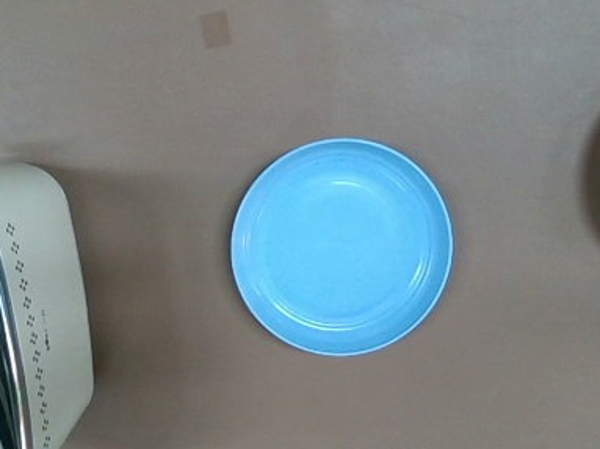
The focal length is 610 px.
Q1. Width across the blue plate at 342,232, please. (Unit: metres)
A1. about 0.201 m

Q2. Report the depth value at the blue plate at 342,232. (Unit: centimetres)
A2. about 56.0 cm

